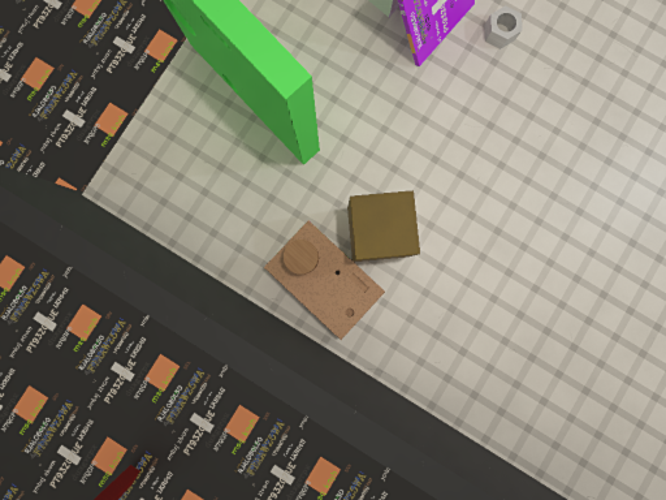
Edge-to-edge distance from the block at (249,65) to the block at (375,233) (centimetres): 6.5
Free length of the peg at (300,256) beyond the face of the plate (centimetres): 2.2
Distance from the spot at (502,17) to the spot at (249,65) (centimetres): 29.8
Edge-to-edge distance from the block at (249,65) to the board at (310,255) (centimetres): 6.2
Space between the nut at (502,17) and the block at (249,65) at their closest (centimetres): 21.6
